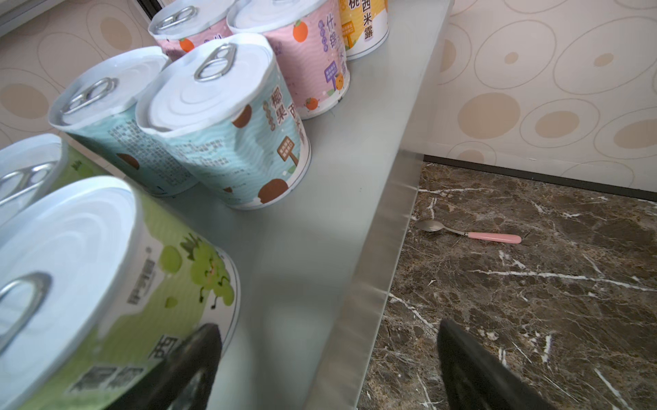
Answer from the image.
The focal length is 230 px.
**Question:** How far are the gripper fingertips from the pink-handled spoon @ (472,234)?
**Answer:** 449 mm

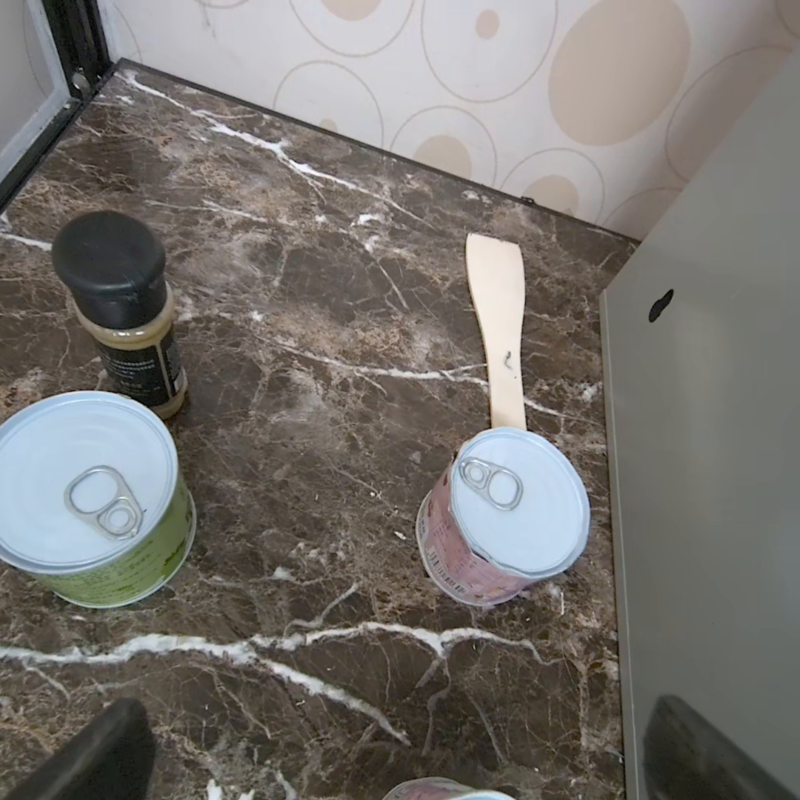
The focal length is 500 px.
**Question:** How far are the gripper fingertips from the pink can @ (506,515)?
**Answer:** 160 mm

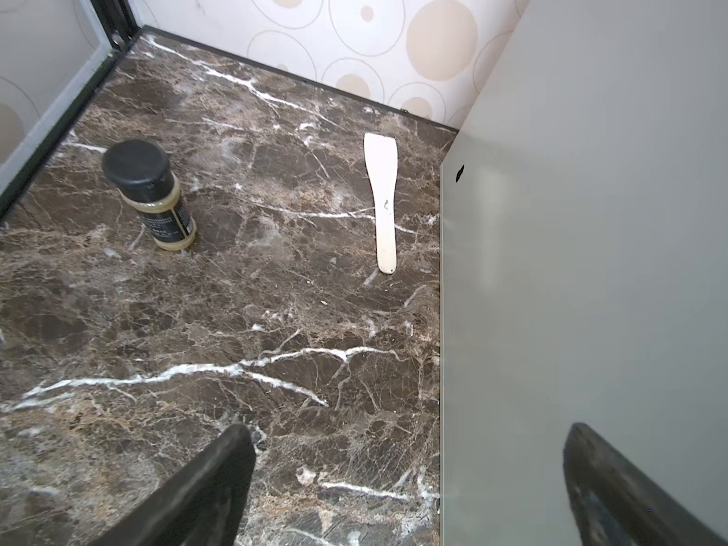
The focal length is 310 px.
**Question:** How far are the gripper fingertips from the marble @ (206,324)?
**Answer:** 281 mm

